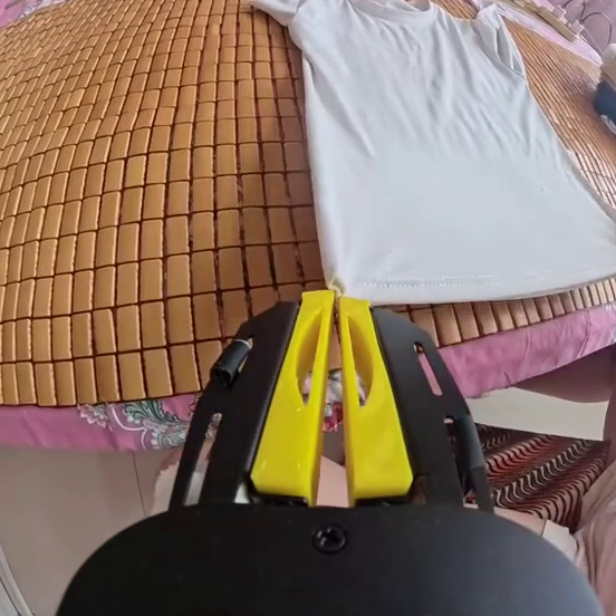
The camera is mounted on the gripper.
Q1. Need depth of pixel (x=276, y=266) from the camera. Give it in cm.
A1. 29.5 centimeters

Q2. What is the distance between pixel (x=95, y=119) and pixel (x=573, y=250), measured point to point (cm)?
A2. 68.2 centimeters

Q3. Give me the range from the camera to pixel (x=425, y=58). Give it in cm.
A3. 42.0 centimeters

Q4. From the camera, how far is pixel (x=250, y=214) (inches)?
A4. 12.0 inches

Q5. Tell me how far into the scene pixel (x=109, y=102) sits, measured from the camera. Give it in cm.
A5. 32.5 centimeters

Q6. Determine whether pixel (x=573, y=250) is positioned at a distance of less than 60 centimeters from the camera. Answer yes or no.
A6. yes

